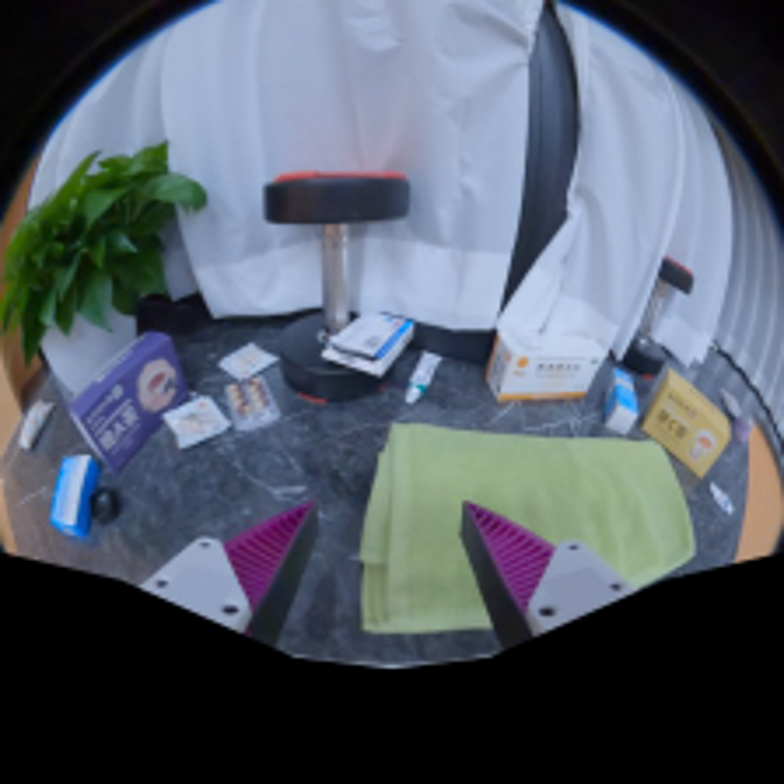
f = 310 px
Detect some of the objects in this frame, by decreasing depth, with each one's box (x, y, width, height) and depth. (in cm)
white tube: [406, 354, 35, 48]; 44.8 cm
white orange medicine box: [486, 332, 120, 70]; 37.2 cm
pill blister pack: [224, 374, 56, 56]; 36.1 cm
blue white box: [606, 368, 34, 66]; 35.7 cm
green towel: [360, 424, 333, 210]; 24.9 cm
black round stool: [266, 172, 144, 230]; 22.5 cm

